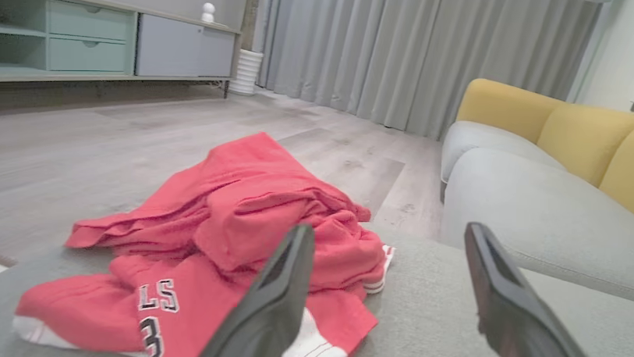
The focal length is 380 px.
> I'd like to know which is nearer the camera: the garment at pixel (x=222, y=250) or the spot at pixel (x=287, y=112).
garment at pixel (x=222, y=250)
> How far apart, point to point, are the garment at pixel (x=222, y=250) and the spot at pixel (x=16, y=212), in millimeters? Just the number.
1062
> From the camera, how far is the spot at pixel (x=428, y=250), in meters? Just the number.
0.445
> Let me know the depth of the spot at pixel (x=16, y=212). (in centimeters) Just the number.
106.2
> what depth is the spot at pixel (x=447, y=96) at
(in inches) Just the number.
137.7
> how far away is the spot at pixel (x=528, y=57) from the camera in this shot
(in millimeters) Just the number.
3200
